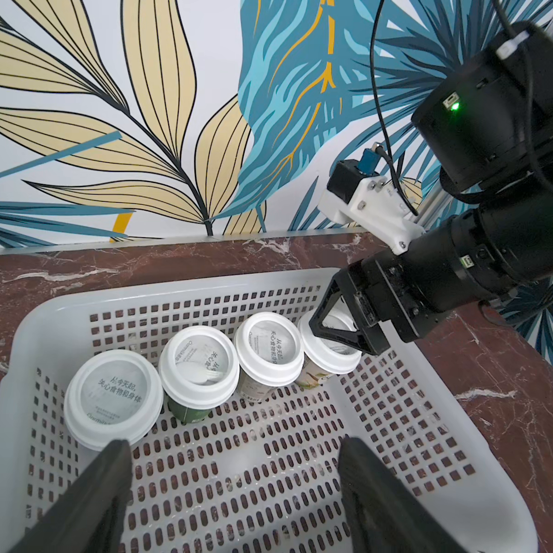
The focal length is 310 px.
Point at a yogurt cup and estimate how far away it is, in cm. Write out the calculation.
Position in the image: (267, 337)
Edge pixels: (267, 312), (271, 391)
Size in the image = √((271 - 267)² + (391 - 312)²) = 79 px
True size ≈ 7.4 cm
Distance from the camera = focal length · true size / size in the image = 310 · 7.4 / 79 = 29.0 cm
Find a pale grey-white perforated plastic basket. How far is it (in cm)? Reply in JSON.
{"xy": [236, 477], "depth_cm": 29.2}
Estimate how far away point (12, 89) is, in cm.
32.0
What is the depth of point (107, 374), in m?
0.252
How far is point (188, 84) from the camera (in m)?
0.380
